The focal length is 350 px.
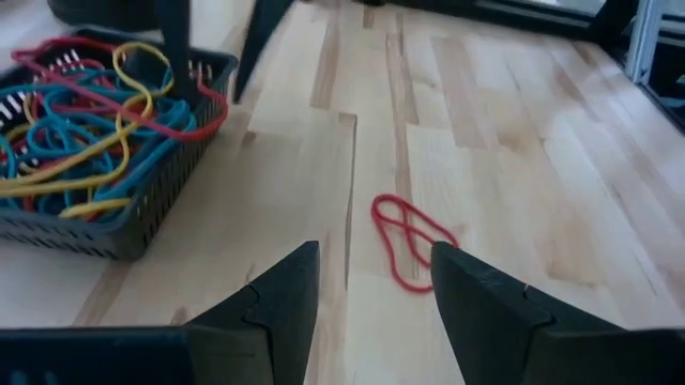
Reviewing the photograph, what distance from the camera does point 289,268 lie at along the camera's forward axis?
0.083 meters

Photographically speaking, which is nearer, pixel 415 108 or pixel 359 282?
pixel 359 282

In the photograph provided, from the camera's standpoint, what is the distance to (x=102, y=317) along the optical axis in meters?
0.168

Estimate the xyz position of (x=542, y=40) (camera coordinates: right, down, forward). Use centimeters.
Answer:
(28.1, -22.3, 49.1)

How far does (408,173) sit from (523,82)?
234mm

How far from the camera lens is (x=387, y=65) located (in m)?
0.373

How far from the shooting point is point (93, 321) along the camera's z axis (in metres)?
0.166

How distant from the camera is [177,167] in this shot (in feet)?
0.646

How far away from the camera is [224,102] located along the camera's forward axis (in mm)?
231

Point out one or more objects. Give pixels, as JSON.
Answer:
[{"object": "band", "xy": [410, 241]}]

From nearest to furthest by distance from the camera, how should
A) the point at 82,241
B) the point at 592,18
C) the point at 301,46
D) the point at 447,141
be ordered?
the point at 82,241 → the point at 447,141 → the point at 301,46 → the point at 592,18

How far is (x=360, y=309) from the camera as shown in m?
0.191

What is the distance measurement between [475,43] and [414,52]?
4.10 inches

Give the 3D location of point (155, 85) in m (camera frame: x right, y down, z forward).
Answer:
(-0.119, -0.069, 0.215)

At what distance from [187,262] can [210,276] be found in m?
0.016

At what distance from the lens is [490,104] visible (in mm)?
355

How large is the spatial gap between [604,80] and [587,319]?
1.644ft

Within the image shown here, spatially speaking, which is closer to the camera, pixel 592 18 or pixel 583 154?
pixel 583 154
